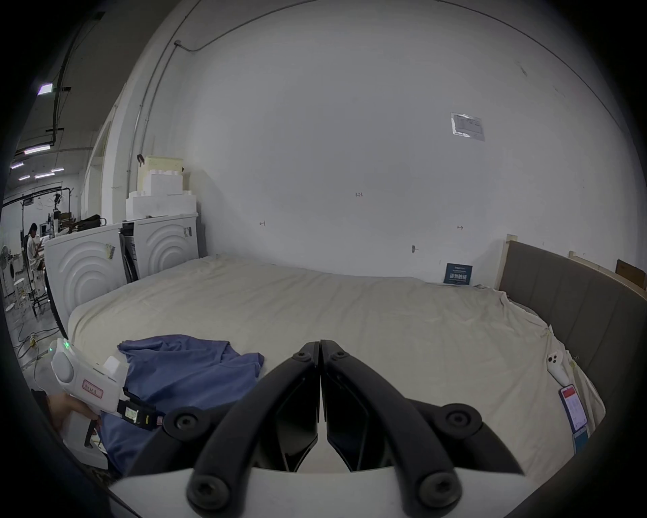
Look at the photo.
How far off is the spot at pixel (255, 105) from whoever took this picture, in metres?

1.058 metres.

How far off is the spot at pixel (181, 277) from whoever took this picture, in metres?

0.854 metres.

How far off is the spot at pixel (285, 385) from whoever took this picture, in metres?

0.063 metres.

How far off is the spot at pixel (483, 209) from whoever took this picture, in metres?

0.835 metres.

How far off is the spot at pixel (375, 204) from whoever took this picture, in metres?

1.023 metres.

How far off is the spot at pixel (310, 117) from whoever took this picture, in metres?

0.992 metres.

